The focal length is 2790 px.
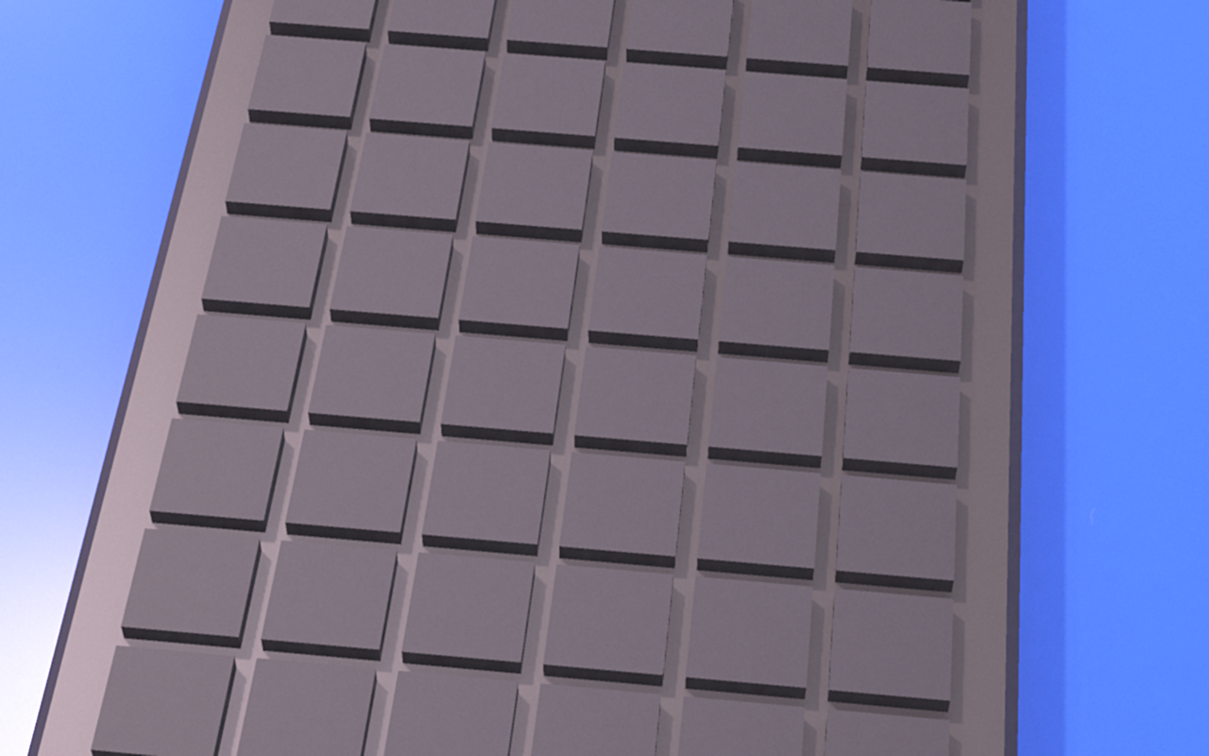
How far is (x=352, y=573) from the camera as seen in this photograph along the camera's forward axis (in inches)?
14.94

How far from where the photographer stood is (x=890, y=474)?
393 millimetres

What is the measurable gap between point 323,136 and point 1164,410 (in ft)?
0.440

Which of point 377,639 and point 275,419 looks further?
point 275,419

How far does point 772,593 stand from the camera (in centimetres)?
37.8

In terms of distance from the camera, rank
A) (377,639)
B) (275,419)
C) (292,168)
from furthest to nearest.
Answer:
(292,168) → (275,419) → (377,639)

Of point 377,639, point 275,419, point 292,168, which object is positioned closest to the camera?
point 377,639

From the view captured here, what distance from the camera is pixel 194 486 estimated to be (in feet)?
1.273

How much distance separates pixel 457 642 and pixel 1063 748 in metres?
0.085

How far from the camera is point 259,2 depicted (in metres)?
0.450

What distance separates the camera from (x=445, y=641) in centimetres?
37.3

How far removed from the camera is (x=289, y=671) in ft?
1.213

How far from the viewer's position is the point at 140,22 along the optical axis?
0.467 metres

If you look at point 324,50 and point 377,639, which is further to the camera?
point 324,50

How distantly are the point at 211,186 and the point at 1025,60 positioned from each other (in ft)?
0.428

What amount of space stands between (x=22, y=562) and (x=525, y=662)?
0.079m

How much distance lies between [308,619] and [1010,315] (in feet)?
0.374

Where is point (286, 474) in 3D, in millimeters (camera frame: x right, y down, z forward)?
(-45, 14, 393)

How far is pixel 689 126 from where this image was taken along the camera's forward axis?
0.430 m

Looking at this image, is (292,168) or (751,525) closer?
(751,525)

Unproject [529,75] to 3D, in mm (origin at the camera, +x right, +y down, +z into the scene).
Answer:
(-12, -47, 436)

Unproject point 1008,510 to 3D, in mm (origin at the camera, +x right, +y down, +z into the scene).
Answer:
(56, 19, 390)
